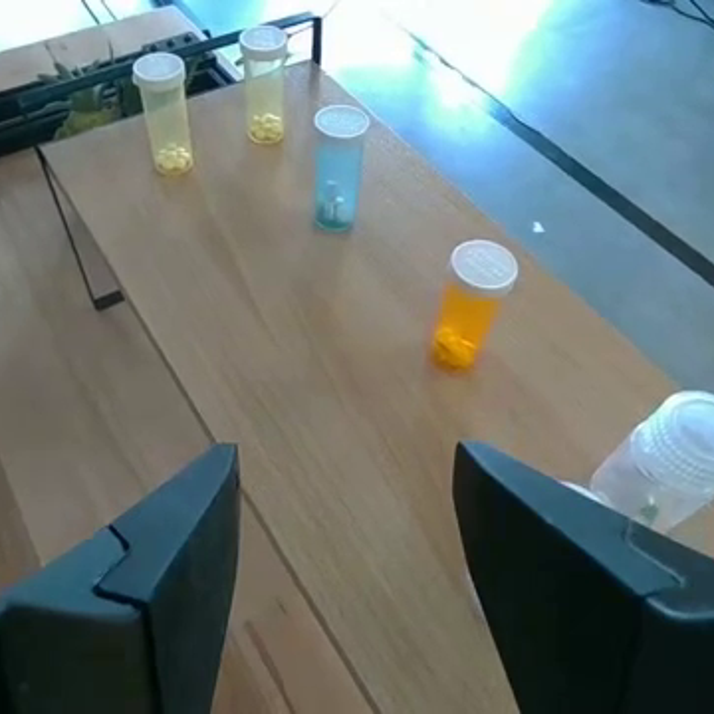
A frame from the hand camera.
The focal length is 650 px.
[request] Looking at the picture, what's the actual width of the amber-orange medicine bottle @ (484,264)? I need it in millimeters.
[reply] 22mm
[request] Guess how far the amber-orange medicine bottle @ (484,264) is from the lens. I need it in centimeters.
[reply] 25.5cm
